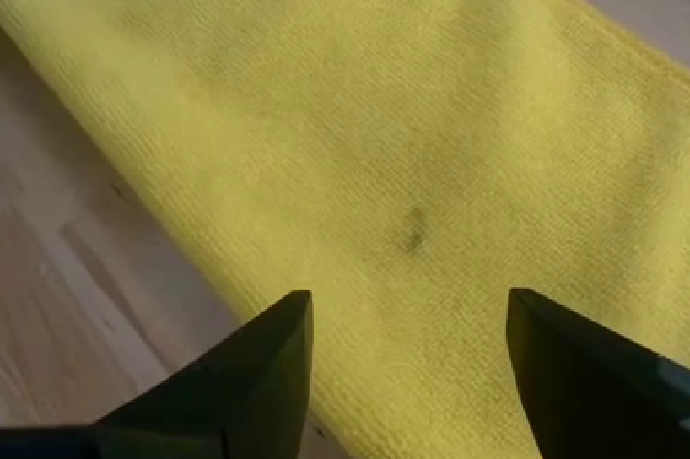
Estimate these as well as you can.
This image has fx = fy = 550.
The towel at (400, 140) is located 86 millimeters from the end effector's fingertips.
